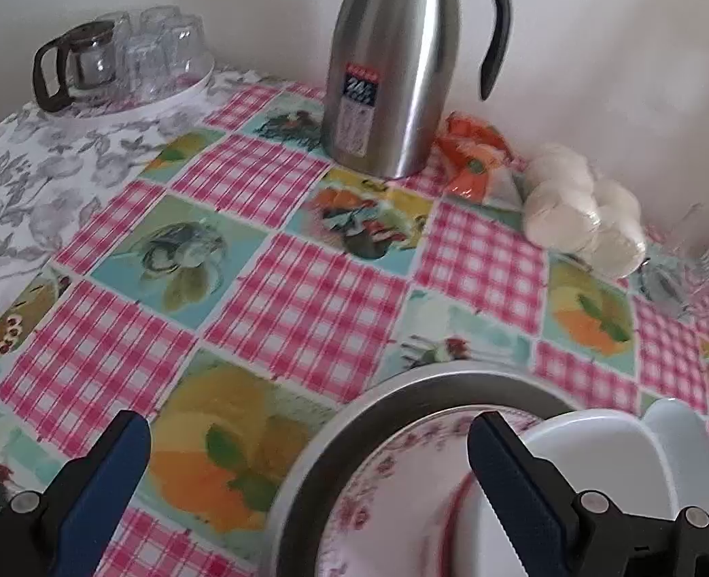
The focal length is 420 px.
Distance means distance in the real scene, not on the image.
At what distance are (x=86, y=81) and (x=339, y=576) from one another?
63.1 centimetres

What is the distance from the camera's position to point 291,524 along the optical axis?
0.166 metres

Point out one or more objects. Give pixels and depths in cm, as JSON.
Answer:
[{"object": "floral plate", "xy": [376, 568], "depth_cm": 18.1}, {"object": "tilted white bowl", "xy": [601, 459], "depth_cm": 14.9}, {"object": "orange packet", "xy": [478, 160], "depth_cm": 41.5}, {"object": "steel thermos jug", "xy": [404, 51], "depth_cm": 33.6}, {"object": "steel pan", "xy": [308, 486], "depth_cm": 17.8}]

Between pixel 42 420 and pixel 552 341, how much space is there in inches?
16.28

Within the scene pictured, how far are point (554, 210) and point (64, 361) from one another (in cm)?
44.7

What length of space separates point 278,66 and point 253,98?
0.115 meters

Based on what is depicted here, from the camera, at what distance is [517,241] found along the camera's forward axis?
411 mm

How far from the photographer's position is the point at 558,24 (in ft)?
1.348

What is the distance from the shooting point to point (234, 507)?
22.0 centimetres

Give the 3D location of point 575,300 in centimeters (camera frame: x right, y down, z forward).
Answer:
(22.1, 1.0, 37.5)

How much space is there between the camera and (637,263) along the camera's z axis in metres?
0.375

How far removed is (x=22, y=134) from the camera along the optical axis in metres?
0.414

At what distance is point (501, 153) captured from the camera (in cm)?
46.5

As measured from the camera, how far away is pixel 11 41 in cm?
62.5

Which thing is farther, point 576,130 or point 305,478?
point 576,130

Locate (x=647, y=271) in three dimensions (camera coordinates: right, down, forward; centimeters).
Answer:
(36.3, -2.4, 42.2)

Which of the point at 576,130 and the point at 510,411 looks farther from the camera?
the point at 576,130

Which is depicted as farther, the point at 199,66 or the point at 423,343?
the point at 199,66
